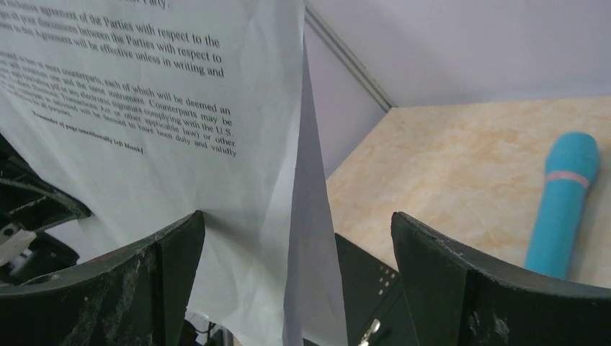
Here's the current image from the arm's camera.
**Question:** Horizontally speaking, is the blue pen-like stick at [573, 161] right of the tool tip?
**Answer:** yep

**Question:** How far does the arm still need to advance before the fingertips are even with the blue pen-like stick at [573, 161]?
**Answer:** approximately 143 mm

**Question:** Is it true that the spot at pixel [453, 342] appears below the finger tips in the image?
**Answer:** yep

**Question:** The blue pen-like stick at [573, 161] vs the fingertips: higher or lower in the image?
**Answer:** higher

